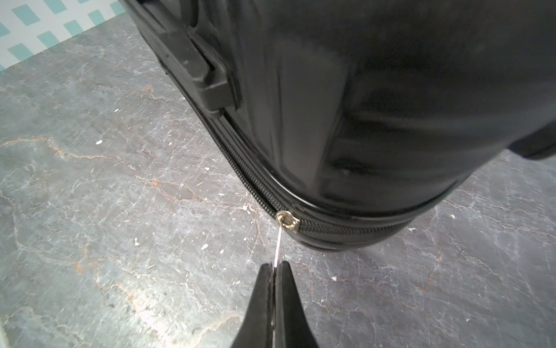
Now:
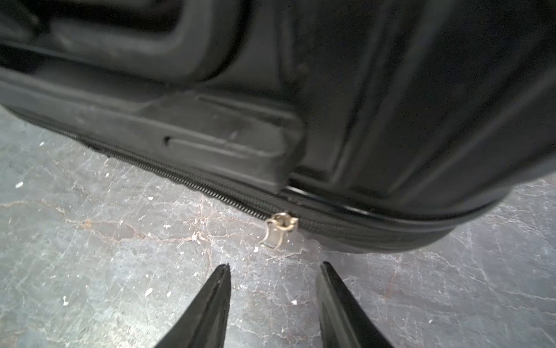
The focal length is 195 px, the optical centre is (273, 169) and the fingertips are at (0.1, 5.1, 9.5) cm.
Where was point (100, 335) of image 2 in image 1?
[164, 274]
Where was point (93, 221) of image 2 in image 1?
[159, 181]
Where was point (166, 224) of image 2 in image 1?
[220, 192]
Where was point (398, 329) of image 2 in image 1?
[433, 320]
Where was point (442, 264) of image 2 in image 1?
[484, 270]
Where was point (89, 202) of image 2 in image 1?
[155, 164]
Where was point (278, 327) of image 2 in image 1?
[318, 296]
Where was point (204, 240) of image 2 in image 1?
[253, 211]
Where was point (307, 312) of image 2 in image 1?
[345, 289]
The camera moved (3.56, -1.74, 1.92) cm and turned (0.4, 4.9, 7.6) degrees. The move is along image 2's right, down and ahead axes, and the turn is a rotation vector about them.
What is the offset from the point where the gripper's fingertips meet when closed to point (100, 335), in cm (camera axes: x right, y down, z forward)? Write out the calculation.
Same point in image 1: (164, 274)
Lens distortion: small
With the camera's turn undone = (164, 274) rotated by (-0.4, -4.9, -7.6) degrees = (157, 297)
Parallax in x = 157 − 100 = 57 px
Pixels from centre = 157 − 273 = -116 px
Depth = (focal length × move right − pixels from centre × move ahead) / parallax = (195 × 3.56 − (-116) × 1.92) / 57 = (694.2 − (-222.72)) / 57 = 916.92 / 57 = 16.1 cm
Right of the camera ≈ -14.4 cm
Down from the camera ≈ 12.8 cm
Offset = (right, down, depth) − fingertips = (-14.4, 12.8, 16.1) − (0.1, 5.1, 9.5) = (-14.5, 7.7, 6.6) cm
Is that point where the fingertips would close? no
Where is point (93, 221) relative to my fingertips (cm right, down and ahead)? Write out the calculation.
Same point in image 1: (159, 181)
Lens distortion: small
With the camera's turn undone = (159, 181) rotated by (-0.4, -4.9, -7.6) degrees = (138, 200)
Parallax in x = 138 − 93 = 45 px
Pixels from centre = 138 − 273 = -135 px
Depth = (focal length × move right − pixels from centre × move ahead) / parallax = (195 × 3.56 − (-135) × 1.92) / 45 = (694.2 − (-259.2)) / 45 = 953.4 / 45 = 21.2 cm
Right of the camera ≈ -19.6 cm
Down from the camera ≈ 5.2 cm
Offset = (right, down, depth) − fingertips = (-19.6, 5.2, 21.2) − (0.1, 5.1, 9.5) = (-19.7, 0.1, 11.7) cm
Is that point where the fingertips would close? no
